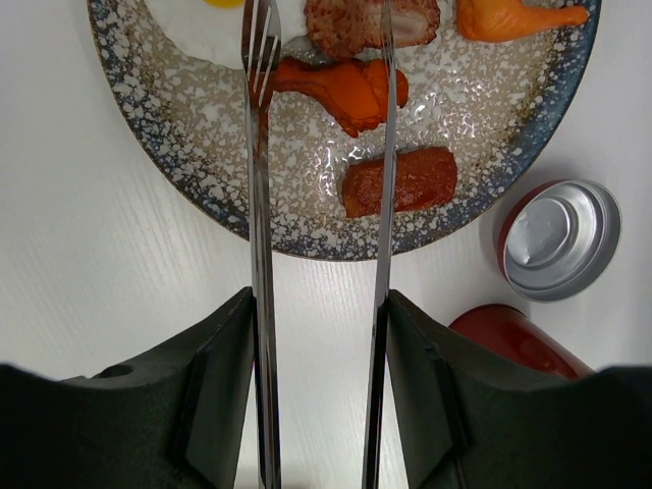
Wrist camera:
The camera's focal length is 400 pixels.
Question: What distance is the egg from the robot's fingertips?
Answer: ~14.9 centimetres

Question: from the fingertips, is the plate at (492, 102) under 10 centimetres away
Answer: no

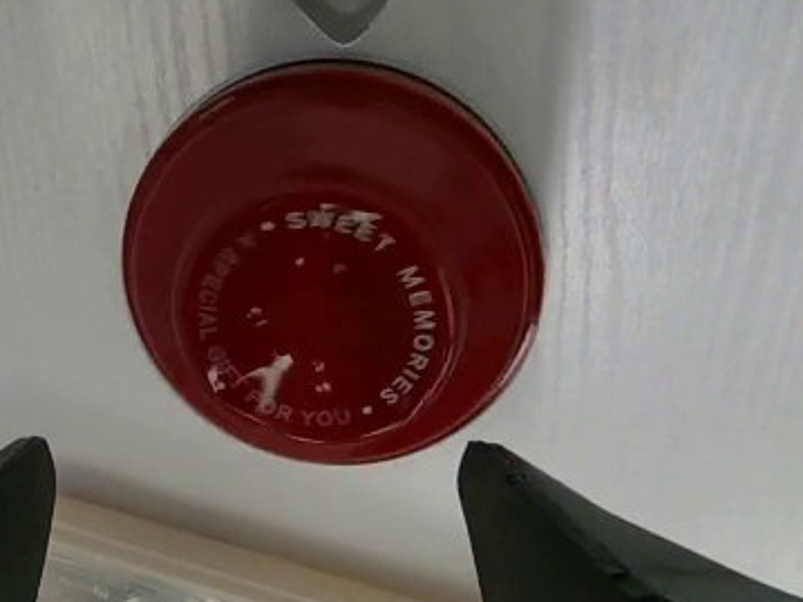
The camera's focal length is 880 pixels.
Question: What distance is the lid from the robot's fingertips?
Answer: ~3.9 centimetres

